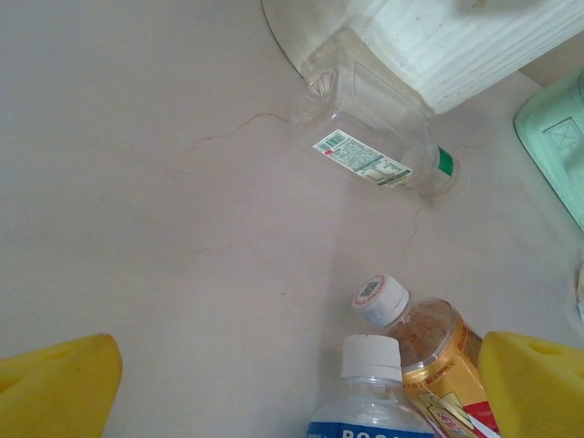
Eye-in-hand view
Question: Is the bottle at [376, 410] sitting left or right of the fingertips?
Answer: My answer: right.

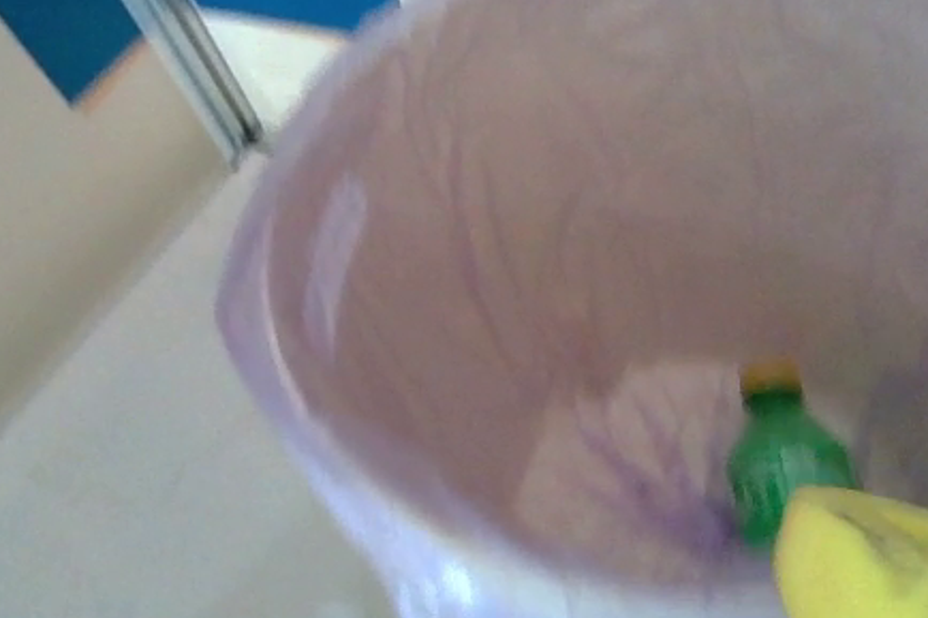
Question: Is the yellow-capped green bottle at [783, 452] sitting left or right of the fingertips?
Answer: My answer: right.

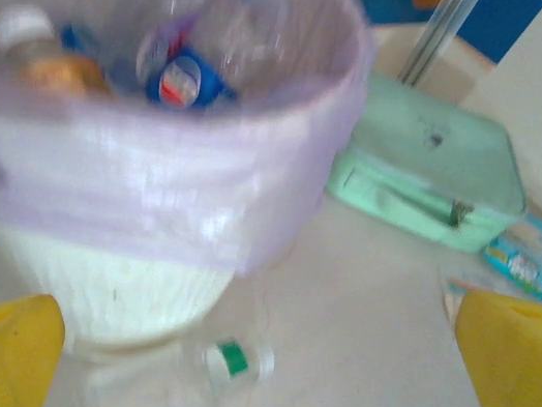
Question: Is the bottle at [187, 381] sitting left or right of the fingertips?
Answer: My answer: left.

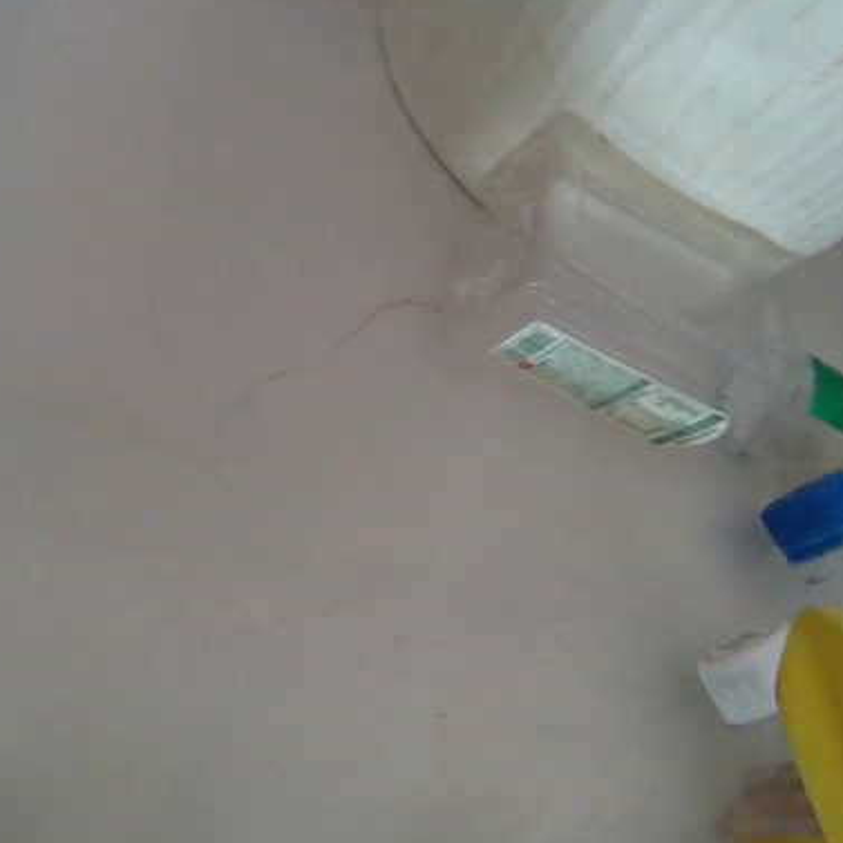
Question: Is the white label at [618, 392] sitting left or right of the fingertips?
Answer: My answer: right.

